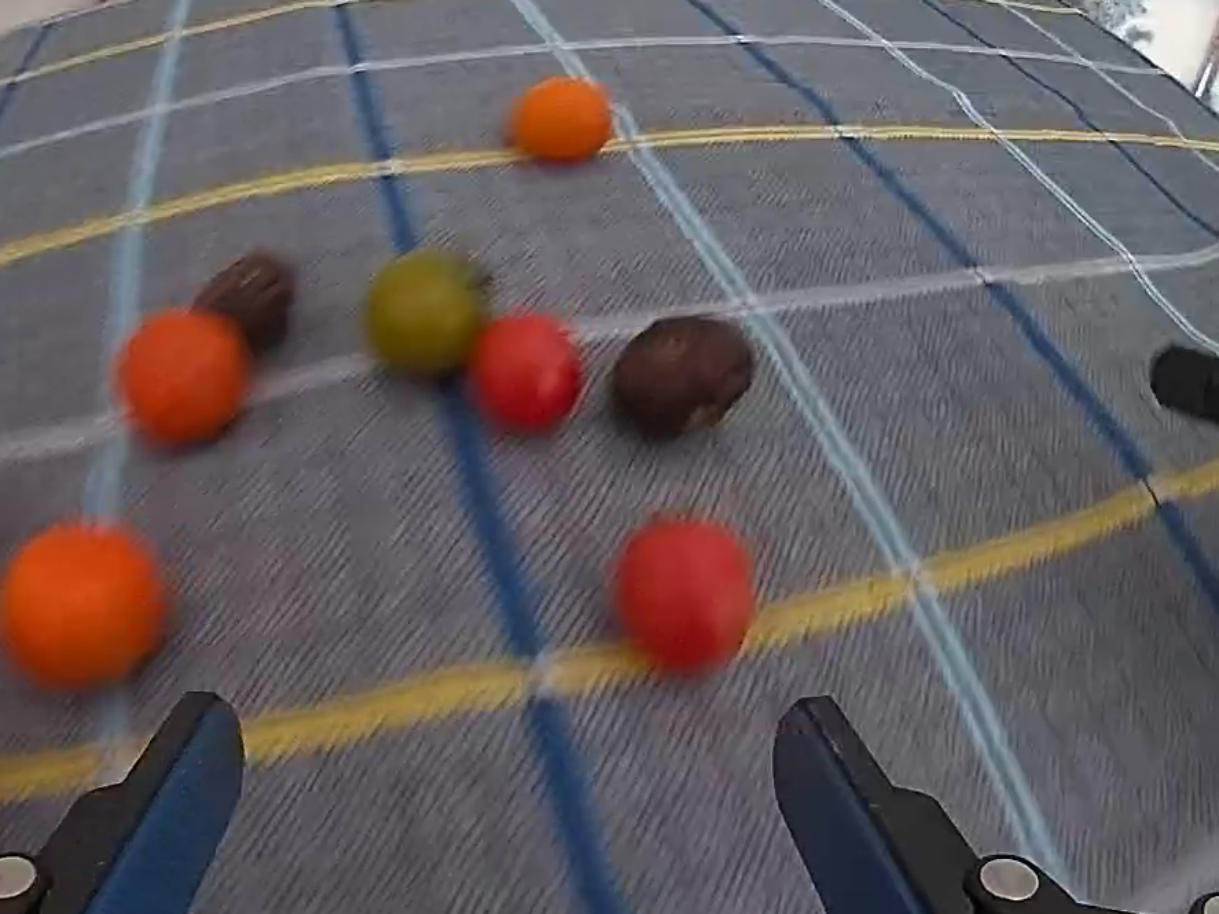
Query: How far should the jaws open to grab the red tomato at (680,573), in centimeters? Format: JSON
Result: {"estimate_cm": 3.0}
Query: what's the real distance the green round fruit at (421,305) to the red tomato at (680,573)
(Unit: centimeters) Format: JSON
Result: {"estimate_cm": 10.3}
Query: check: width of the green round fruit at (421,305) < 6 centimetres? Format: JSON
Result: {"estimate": true}
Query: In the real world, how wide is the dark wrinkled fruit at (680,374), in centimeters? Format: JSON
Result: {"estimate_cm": 3.9}
